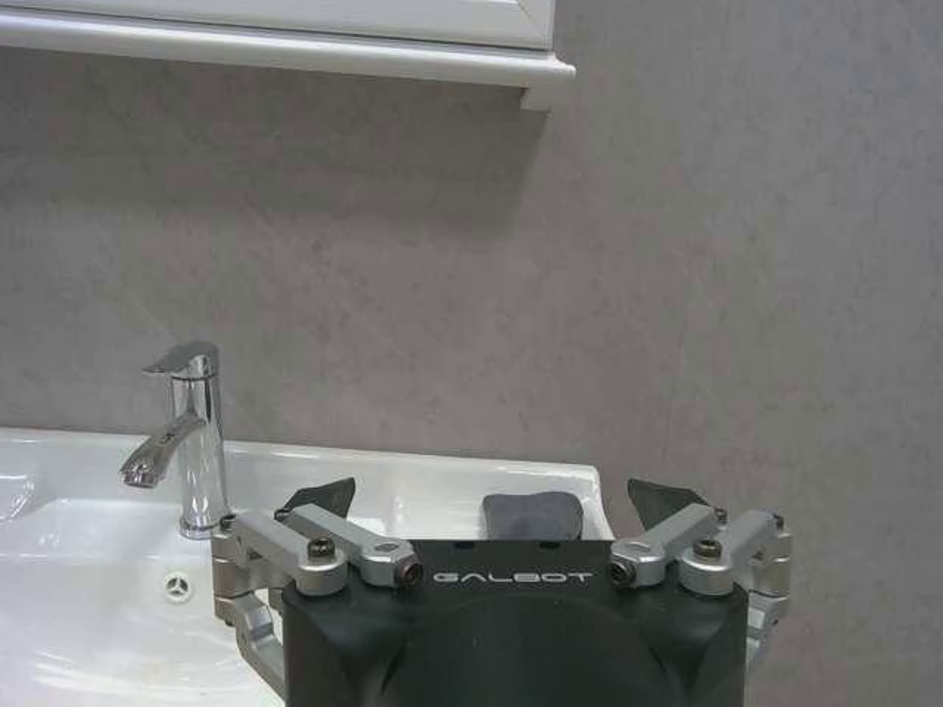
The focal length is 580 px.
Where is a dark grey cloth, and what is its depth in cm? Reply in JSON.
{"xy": [551, 514], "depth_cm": 54.7}
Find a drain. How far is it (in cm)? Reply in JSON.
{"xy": [179, 588], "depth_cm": 52.4}
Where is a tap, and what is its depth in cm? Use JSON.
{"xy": [192, 438], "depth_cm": 53.4}
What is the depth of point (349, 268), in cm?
58.7
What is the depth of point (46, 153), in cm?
55.8
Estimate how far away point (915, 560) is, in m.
0.665
